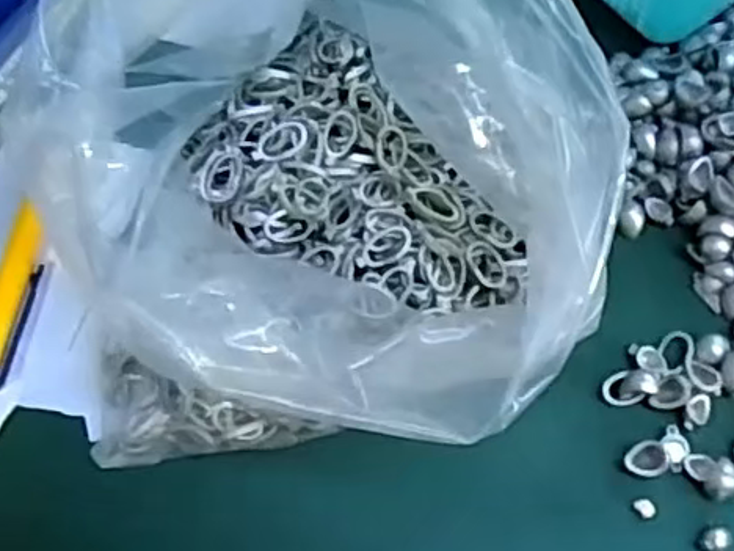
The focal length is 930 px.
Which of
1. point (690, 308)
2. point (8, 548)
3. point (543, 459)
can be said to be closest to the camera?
point (8, 548)

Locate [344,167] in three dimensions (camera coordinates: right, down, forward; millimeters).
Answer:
(-7, -32, 277)

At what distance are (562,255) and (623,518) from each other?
3.58 inches

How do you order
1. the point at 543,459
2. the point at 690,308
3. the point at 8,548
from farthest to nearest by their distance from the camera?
the point at 690,308
the point at 543,459
the point at 8,548

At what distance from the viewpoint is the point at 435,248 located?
27.1 cm

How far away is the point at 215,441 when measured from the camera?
0.840ft

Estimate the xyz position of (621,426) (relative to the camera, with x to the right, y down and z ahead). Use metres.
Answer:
(0.076, 0.044, 0.277)

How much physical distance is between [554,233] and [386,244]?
0.064 metres

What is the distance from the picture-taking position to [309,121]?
28.1 centimetres

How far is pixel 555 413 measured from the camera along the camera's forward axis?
274 mm

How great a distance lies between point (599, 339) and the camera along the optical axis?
28.7 cm

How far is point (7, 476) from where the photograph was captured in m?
0.252

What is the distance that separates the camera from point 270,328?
0.833ft

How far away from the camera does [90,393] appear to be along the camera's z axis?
262 millimetres

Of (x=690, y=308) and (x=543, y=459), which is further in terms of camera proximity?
(x=690, y=308)

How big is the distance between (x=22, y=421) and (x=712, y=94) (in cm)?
23.8

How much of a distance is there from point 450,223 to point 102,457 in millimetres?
118

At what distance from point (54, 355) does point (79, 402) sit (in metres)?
0.015

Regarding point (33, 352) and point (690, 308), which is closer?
point (33, 352)

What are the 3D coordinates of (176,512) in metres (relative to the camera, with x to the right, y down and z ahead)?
(-0.051, 0.064, 0.254)

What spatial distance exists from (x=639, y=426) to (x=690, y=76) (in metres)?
0.120

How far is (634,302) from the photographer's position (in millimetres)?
296

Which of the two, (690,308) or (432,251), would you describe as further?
(690,308)
